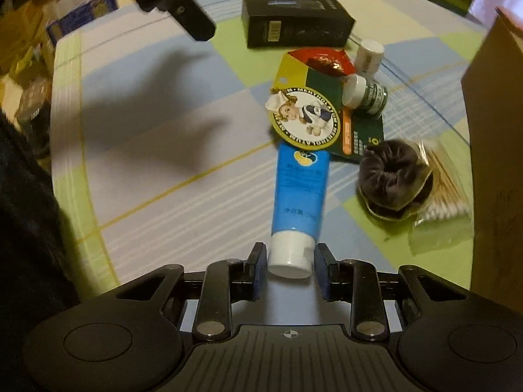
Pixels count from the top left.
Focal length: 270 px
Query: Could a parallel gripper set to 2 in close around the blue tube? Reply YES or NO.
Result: YES
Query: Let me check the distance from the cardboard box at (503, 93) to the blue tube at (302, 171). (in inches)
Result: Around 8.4 in.
